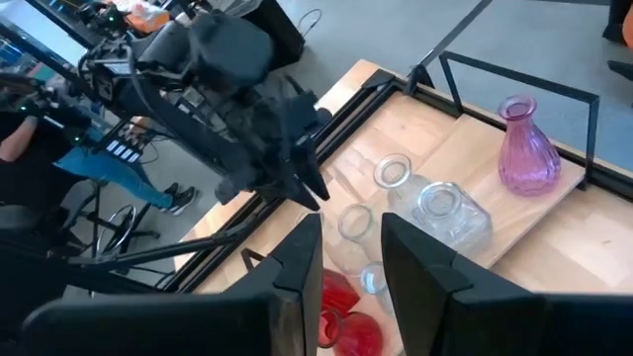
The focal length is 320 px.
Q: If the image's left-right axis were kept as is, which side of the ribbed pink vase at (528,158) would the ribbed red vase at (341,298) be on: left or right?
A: left
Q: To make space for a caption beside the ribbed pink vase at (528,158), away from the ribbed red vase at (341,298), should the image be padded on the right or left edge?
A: right
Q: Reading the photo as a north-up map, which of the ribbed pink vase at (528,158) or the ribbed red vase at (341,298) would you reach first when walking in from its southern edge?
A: the ribbed red vase
